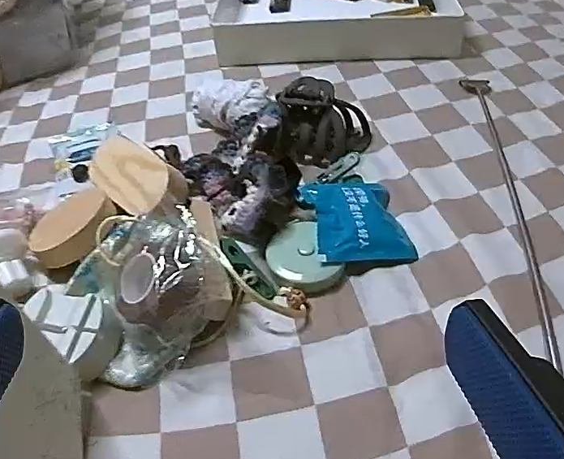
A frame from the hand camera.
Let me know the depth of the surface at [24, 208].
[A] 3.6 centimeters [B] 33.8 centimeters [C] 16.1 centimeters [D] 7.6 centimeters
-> B
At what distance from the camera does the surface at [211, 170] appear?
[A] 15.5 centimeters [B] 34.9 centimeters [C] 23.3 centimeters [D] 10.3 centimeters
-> B
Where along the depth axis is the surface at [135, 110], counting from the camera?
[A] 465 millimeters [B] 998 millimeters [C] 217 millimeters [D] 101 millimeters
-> A
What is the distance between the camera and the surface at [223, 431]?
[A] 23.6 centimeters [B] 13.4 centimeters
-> A
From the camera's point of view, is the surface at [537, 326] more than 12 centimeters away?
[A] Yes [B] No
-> A
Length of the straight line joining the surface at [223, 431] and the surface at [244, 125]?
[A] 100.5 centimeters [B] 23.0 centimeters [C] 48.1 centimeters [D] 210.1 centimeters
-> B
